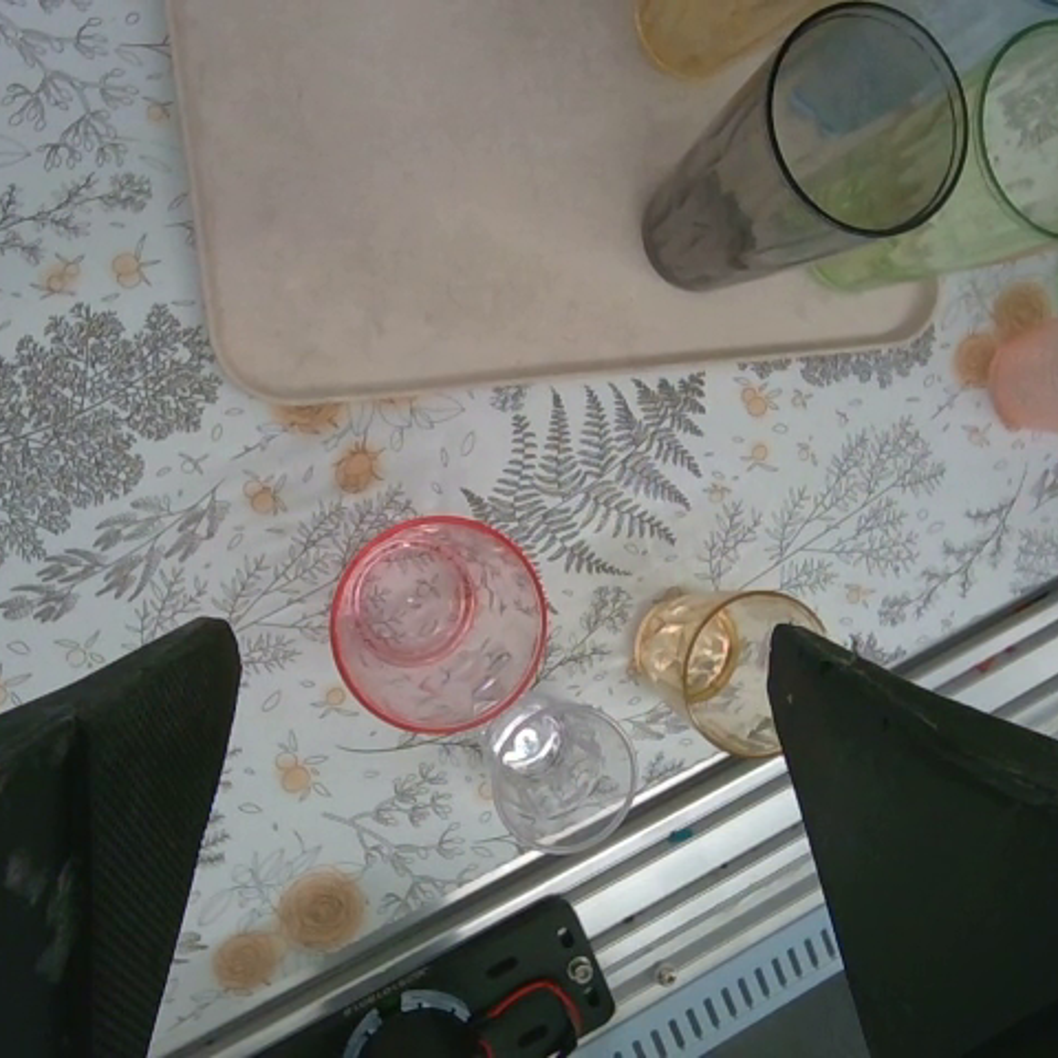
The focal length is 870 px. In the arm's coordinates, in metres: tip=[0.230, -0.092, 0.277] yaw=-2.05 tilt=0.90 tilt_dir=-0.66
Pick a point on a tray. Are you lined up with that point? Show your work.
Tray: at (424, 175)
Spot straight below the gripper: (378, 573)
Gap right in the picture ≈ 0.021 m
Gap up in the picture ≈ 0.190 m
Picture right, in the arm's axes = (cos(yaw), sin(yaw)) = (cos(-2.05), sin(-2.05)) = (-0.461, -0.887)
Picture up, in the arm's axes = (-sin(yaw), cos(yaw)) = (0.887, -0.461)
Move = gap right × picture right + gap up × picture up = 0.021 × (-0.461, -0.887) + 0.190 × (0.887, -0.461) = (0.159, -0.106) m
Target = tip + move = (0.230, -0.092) + (0.159, -0.106) = (0.389, -0.198) m
Length of the move = √(0.159² + (-0.106)²) = 0.191 m
Lined up (within 0.02 m)? 0.191 ≥ 0.02, so no
